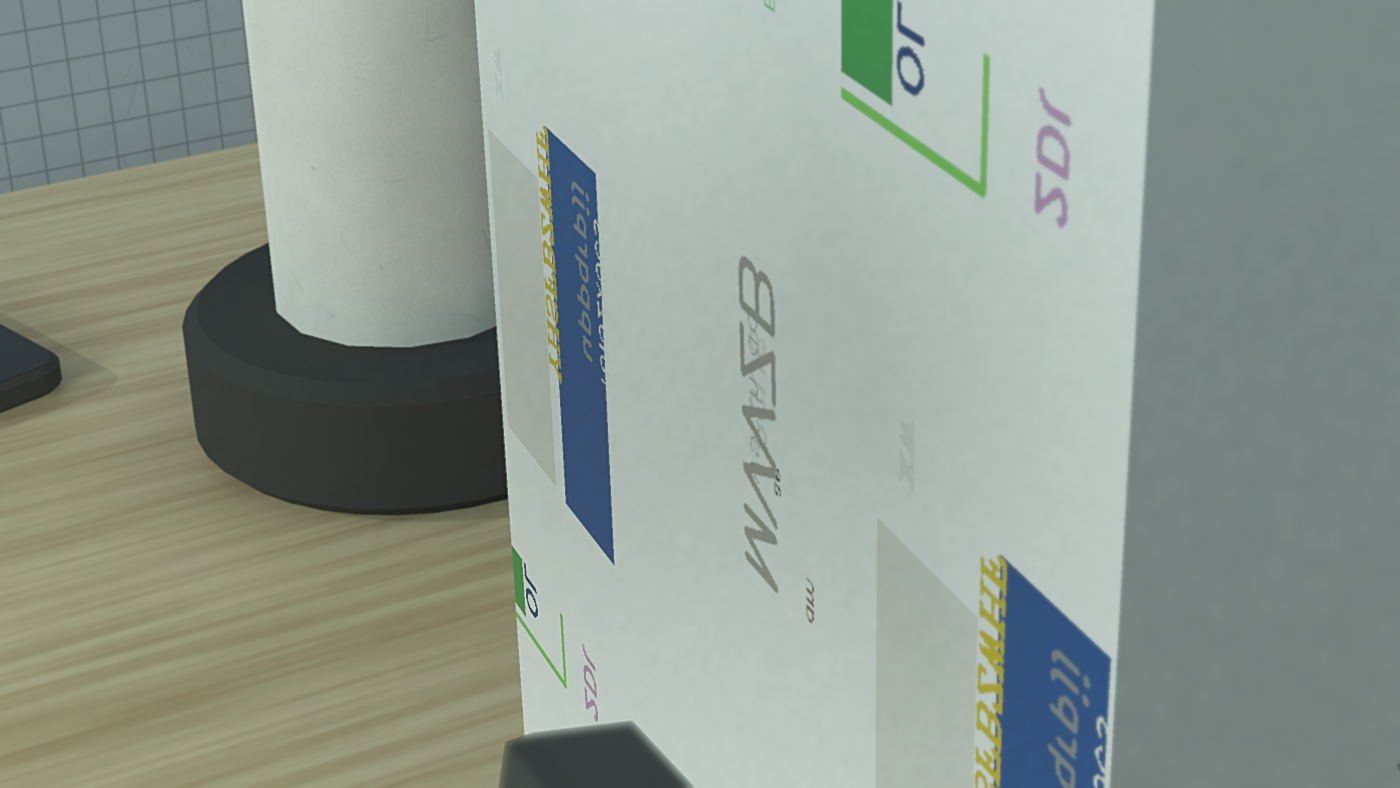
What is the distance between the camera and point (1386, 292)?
0.227 metres

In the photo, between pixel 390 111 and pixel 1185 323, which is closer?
pixel 1185 323

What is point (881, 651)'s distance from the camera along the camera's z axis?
28.5 centimetres

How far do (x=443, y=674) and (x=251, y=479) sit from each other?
3.73 inches

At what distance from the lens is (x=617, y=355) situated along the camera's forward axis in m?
0.353

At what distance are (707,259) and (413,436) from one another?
0.283 m

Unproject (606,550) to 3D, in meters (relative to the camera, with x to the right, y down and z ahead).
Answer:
(-0.014, 0.023, 0.377)

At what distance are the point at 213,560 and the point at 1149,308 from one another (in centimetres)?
39.8

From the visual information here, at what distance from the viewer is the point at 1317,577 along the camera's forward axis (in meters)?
0.239

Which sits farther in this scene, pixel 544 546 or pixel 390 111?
pixel 390 111

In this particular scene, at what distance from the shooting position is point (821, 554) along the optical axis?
0.296 metres

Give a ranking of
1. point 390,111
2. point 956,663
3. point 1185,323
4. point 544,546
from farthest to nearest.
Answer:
point 390,111 → point 544,546 → point 956,663 → point 1185,323

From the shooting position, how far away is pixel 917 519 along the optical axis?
26.9 centimetres

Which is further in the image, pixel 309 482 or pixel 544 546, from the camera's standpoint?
pixel 309 482

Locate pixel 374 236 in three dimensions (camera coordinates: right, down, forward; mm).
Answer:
(-76, -37, 589)

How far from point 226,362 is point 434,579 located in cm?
7.7

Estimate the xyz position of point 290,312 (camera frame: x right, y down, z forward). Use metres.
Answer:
(-0.099, -0.020, 0.613)

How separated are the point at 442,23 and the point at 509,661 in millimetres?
145

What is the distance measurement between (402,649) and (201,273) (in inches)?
8.72

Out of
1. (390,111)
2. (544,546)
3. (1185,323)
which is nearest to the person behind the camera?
(1185,323)

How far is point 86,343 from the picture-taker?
0.691 meters

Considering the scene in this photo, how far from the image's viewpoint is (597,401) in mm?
366

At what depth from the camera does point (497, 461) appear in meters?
0.595
